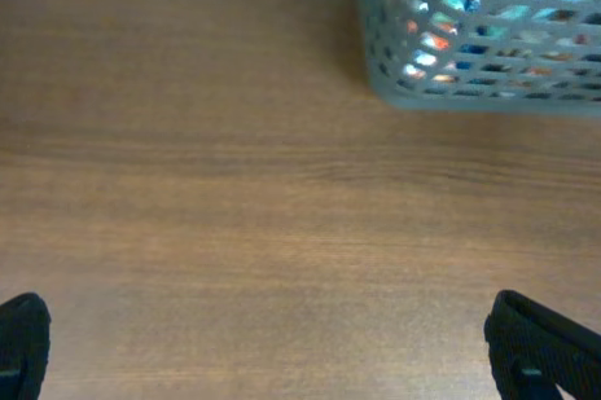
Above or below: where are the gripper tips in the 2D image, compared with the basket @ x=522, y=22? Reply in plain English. The gripper tips appear below the basket @ x=522, y=22 in the 2D image.
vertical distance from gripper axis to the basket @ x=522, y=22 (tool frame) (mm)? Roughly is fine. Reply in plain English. On the wrist cam picture, the basket @ x=522, y=22 is away from where the fingers aim, vertically, by 34mm up.
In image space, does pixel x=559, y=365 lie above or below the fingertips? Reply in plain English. In the frame, pixel x=559, y=365 is below the fingertips.
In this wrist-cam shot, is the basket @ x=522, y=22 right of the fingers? yes
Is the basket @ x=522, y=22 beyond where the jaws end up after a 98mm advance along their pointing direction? yes
